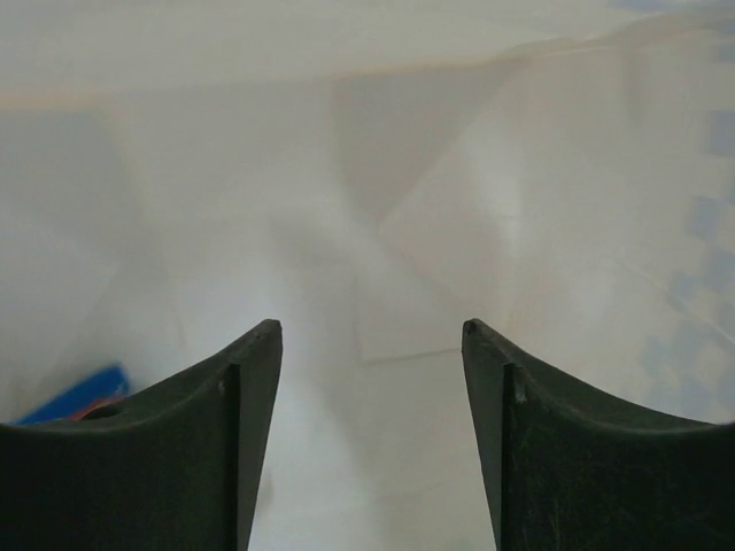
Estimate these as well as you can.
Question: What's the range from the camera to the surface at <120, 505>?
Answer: 6.1 centimeters

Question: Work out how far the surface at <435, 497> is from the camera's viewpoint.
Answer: 22.6 centimeters

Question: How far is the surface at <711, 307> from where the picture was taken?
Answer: 27.6 centimeters

